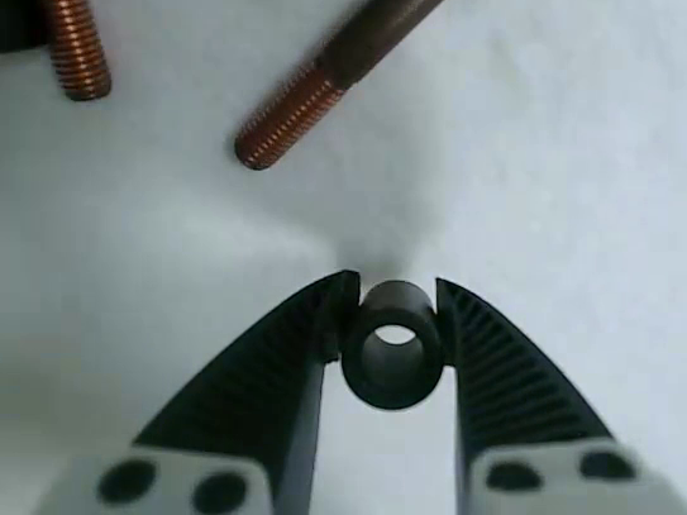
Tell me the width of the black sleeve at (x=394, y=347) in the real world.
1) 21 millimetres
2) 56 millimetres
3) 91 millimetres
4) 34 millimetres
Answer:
1)
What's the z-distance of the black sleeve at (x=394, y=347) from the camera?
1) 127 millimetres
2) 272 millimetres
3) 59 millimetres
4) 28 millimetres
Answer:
1)
